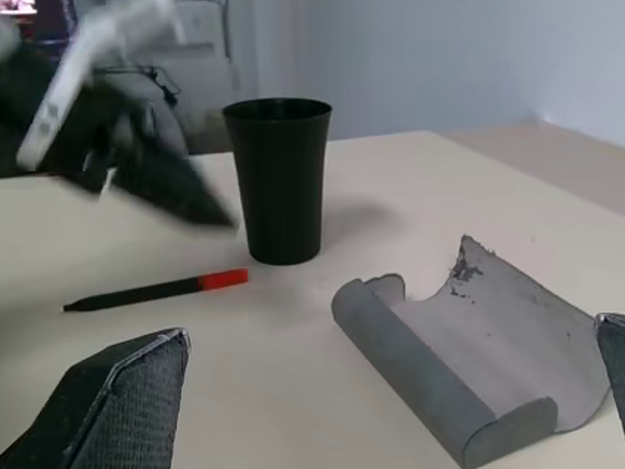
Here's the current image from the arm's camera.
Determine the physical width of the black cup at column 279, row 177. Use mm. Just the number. 65
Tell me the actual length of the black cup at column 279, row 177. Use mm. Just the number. 130
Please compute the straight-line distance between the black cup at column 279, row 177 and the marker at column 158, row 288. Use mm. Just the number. 118
